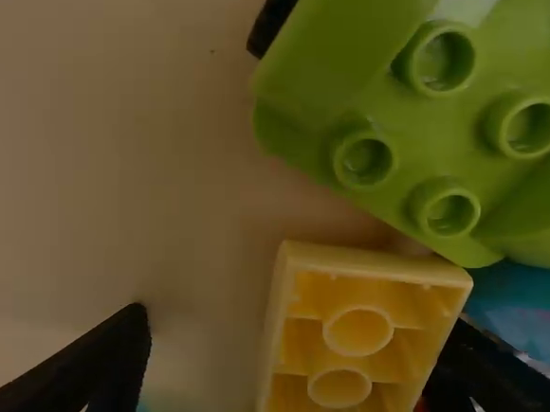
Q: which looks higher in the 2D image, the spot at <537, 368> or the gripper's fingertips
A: The gripper's fingertips are higher in the 2D image.
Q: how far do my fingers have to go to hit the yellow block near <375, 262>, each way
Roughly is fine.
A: It's 2 cm right, 3 cm up and 2 cm back.
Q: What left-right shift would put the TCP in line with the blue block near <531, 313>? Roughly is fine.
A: 4 cm right to line up with the blue block near <531, 313>.
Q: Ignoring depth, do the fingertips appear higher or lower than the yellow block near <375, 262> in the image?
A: In the image, the fingertips appear lower than the yellow block near <375, 262>.
